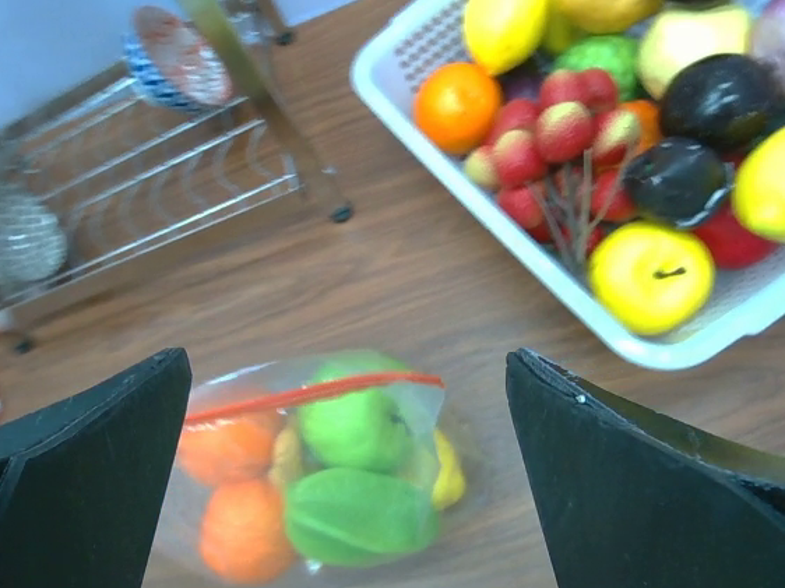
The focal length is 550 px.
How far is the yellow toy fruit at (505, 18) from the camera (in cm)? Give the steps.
Actual size ≈ 6.6 cm
Edge pixels: (463, 18), (546, 18)
Apparent size = 546 − 463 = 83 px
Depth = focal length × actual size / apparent size = 550 × 6.6 / 83 = 43.7 cm
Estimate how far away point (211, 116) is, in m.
0.621
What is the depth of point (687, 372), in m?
0.399
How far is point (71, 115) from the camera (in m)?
0.678
